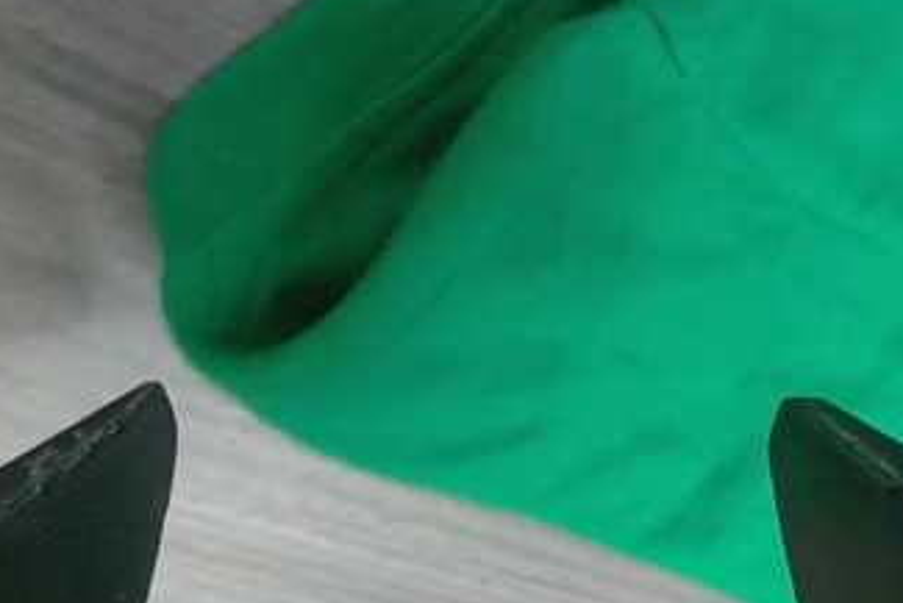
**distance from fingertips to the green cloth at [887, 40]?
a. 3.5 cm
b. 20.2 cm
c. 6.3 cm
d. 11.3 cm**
d

